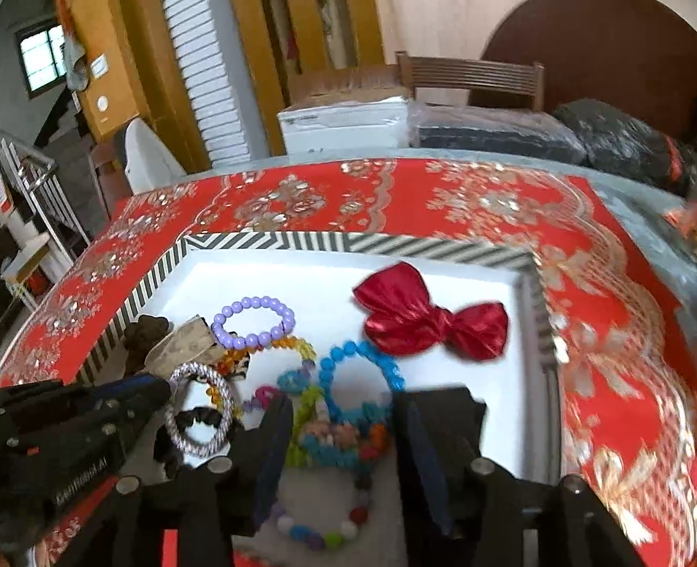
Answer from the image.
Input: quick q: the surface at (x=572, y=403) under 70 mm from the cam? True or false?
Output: false
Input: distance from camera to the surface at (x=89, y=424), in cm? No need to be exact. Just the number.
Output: 10
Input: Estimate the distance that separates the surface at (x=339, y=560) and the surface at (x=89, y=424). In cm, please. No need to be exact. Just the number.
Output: 14
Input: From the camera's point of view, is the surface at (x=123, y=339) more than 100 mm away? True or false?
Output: true
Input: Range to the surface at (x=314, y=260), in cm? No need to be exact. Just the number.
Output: 28
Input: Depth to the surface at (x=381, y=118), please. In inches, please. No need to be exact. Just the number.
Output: 21
